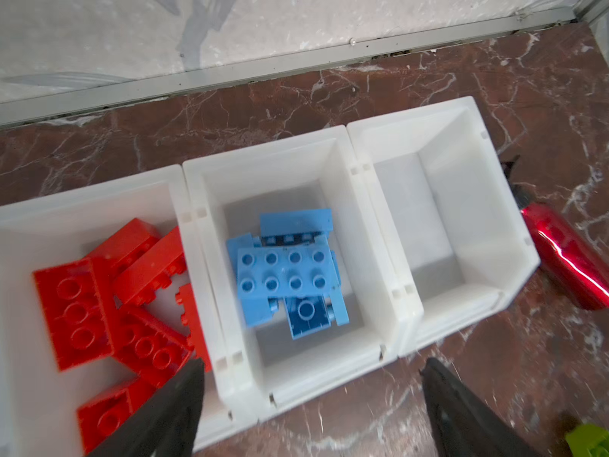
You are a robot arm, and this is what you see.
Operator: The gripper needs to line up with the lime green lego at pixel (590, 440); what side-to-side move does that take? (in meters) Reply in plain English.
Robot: The lateral shift required before the jaws line up with the lime green lego at pixel (590, 440) is 0.270 m to the right.
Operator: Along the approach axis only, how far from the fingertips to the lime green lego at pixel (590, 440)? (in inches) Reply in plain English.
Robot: Along the tool axis, the lime green lego at pixel (590, 440) sits beyond the tool tip by 2.8 in.
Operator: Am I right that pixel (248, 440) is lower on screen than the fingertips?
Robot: Yes.
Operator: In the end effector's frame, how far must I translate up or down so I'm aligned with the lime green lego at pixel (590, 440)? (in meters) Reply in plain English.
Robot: The TCP, moving up or down in gripper coordinates to center on the lime green lego at pixel (590, 440), needs to go 0.195 m down.
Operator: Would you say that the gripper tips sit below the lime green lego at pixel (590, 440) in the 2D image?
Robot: No.
